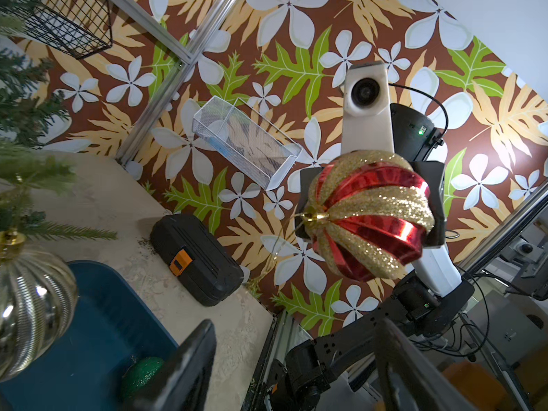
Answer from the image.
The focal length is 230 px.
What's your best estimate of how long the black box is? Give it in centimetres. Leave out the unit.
24.4
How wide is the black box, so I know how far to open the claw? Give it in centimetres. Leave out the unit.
13.4
